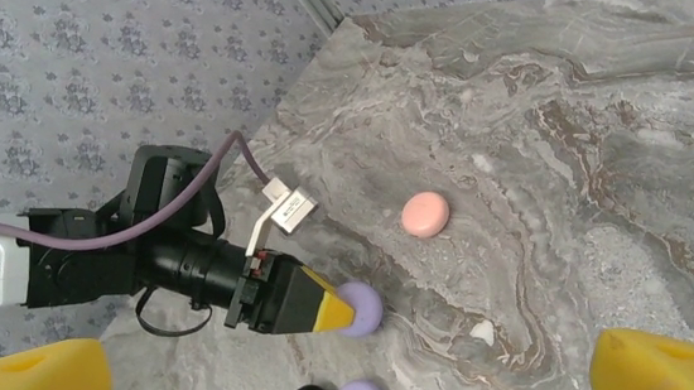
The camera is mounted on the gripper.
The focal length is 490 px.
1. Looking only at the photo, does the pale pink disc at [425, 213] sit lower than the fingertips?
no
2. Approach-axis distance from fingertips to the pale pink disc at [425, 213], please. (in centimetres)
34.9 cm
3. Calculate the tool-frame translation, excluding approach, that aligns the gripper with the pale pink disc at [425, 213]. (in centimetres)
right 7.9 cm, then down 17.2 cm
